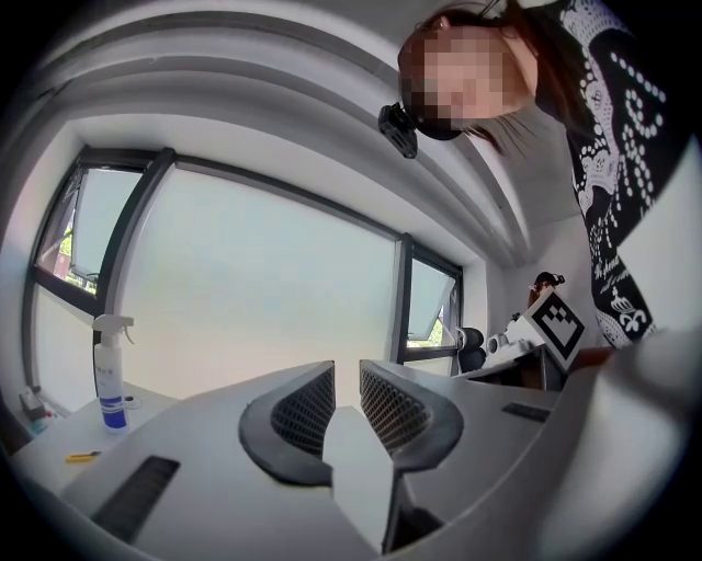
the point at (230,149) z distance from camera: 23 in
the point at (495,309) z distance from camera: 53 in
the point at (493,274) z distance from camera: 54 in
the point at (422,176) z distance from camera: 34 in
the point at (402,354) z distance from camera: 38 in
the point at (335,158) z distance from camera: 25 in
